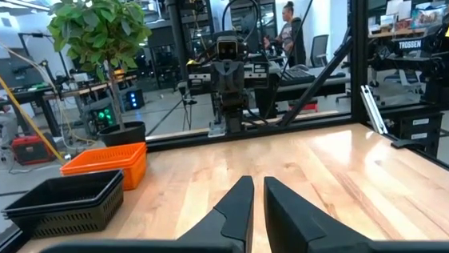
1. How far do the fingertips need to slide left or right to match up with the black basket @ <69, 206> (cm)? Number only. Count right as positive.
-26.2
2. Would moving the gripper 40 centimetres in its pointing direction leave it still before the black basket @ <69, 206>? Reply YES or NO.
NO.
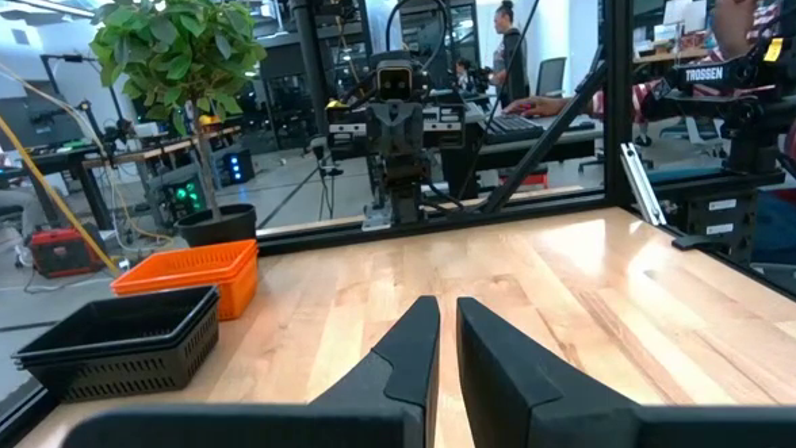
3. How far do the fingertips need to slide left or right to match up with the black basket @ <127, 348> (cm)? Number only. Count right as positive.
-26.2
4. Would moving the gripper 12 centimetres in its pointing direction leave it still before the black basket @ <127, 348>? Reply YES or NO.
YES.
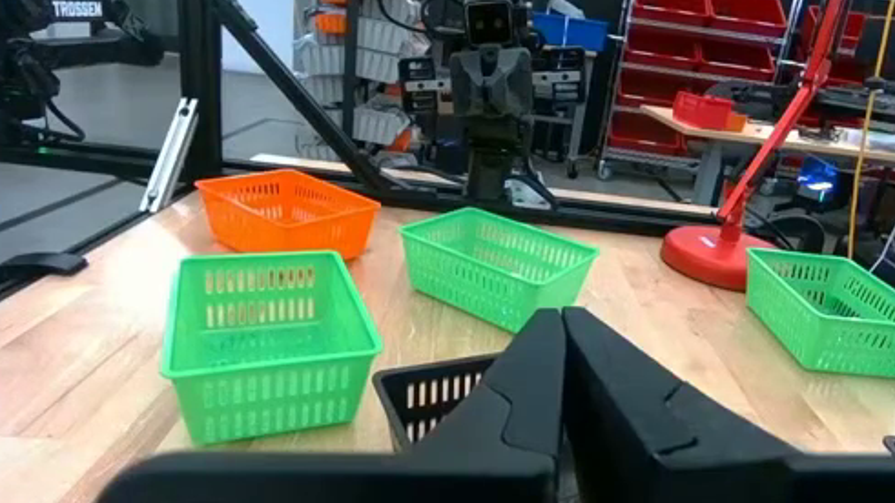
5. How far do the fingertips need to slide left or right to match up with the green basket @ <272, 341> (cm)? Number only. Count right as positive.
-17.2
6. Would moving the gripper 10 centimetres in its pointing direction leave it still before the green basket @ <272, 341>? Reply YES or NO.
YES.
